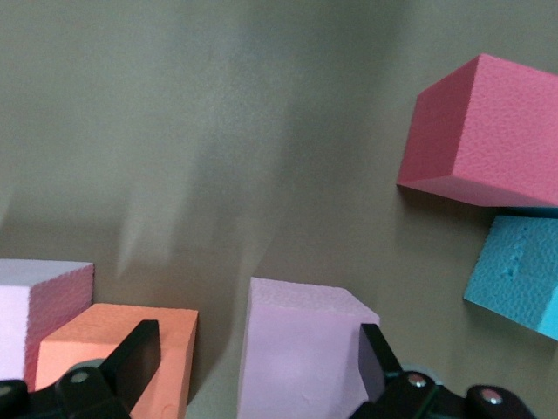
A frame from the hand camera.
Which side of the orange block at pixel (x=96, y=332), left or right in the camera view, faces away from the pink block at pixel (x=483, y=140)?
left
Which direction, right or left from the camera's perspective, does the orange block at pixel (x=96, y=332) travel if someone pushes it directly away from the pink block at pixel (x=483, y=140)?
left
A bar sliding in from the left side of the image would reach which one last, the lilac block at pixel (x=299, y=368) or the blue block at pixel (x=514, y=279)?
the blue block
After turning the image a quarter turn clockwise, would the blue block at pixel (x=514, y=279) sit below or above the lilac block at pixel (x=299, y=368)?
below
